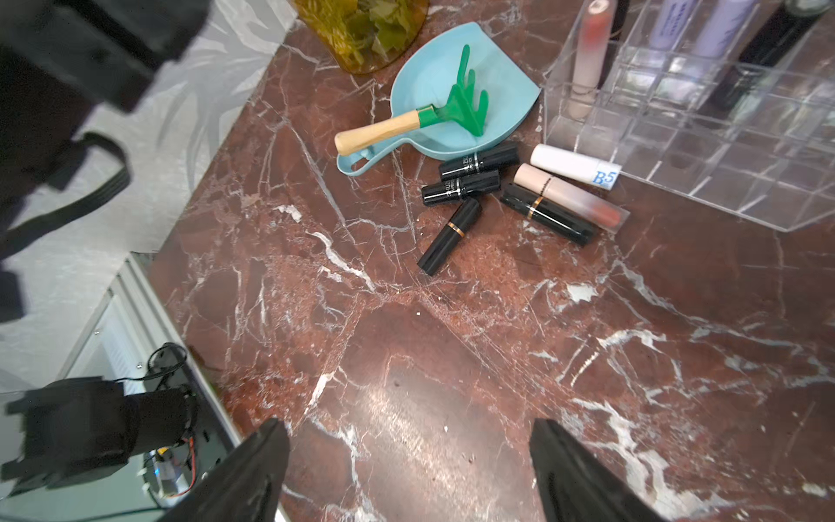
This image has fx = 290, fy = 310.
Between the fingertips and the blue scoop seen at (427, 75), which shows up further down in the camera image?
The fingertips are further down in the camera image.
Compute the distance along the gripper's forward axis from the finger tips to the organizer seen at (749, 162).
Estimated 161 millimeters.
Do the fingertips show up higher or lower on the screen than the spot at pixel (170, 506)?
In the picture, the fingertips appear higher than the spot at pixel (170, 506).
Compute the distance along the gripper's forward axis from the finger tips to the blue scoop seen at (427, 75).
Estimated 334 millimeters.
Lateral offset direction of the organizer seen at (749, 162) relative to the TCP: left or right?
I'm going with right.
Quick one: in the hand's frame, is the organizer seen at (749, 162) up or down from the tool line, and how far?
Go 54 millimeters up.
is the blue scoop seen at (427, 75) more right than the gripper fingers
yes
